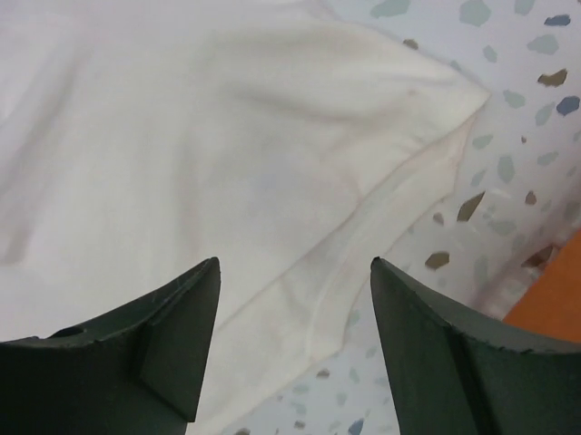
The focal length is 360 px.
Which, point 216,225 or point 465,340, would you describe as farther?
point 216,225

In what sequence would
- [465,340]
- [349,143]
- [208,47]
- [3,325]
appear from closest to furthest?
[465,340], [208,47], [349,143], [3,325]

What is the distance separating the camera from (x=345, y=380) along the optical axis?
30.1cm

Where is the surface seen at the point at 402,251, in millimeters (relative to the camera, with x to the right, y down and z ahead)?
(78, 21, 265)

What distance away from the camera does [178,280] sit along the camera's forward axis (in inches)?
4.53

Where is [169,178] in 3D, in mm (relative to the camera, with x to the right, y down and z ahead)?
(-85, -29, 237)

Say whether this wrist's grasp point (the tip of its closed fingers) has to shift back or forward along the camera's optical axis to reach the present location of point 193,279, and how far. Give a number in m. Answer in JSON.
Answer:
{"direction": "back", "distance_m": 0.034}

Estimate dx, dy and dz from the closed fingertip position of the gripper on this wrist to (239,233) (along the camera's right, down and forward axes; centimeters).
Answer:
(-4.0, -1.1, 10.3)

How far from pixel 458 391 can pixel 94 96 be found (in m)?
0.243

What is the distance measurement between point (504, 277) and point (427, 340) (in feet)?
0.762

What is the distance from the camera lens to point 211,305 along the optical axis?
0.134 metres

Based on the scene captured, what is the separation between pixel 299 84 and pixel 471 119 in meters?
0.117

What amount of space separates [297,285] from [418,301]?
6.88 inches

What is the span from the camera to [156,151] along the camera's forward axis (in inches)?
9.09

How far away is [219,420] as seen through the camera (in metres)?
0.306

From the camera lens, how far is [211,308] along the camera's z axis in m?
0.132

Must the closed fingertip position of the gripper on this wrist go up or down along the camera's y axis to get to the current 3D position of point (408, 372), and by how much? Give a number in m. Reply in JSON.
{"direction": "down", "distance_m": 0.024}

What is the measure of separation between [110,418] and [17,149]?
0.748 feet

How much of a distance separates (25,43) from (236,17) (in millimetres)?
124

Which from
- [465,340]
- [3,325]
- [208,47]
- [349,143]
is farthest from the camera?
[3,325]

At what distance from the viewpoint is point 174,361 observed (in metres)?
0.094

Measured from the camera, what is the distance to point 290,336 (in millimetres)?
283

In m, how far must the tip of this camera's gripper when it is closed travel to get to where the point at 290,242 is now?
0.108

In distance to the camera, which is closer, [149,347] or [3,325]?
[149,347]

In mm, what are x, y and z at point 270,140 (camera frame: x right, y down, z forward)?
(-18, -54, 233)

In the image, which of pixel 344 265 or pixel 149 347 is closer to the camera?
pixel 149 347

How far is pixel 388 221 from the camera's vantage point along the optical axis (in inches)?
10.10
